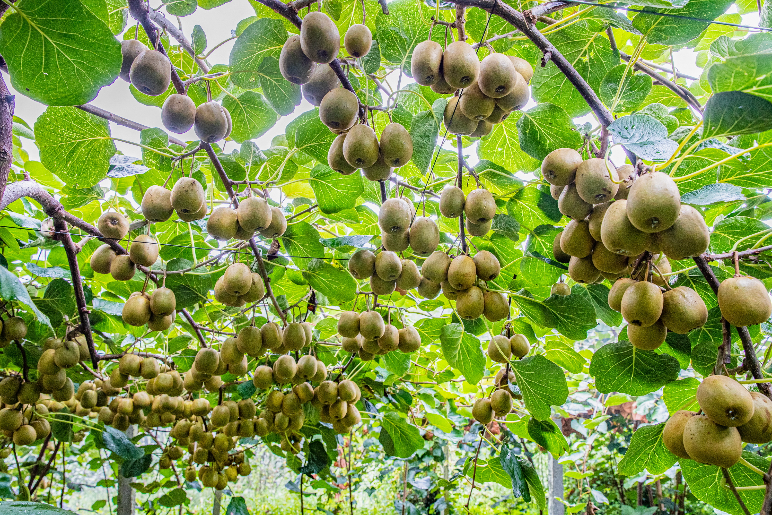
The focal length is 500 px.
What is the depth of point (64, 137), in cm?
69.4
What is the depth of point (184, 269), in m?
0.884
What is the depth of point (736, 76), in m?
0.430
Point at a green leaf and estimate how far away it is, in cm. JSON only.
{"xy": [631, 369], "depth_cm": 70.2}
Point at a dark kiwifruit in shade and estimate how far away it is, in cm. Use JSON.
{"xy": [685, 235], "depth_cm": 47.3}
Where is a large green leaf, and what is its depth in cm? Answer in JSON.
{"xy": [74, 145], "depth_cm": 71.5}
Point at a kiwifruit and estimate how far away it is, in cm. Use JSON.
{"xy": [712, 441], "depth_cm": 47.8}
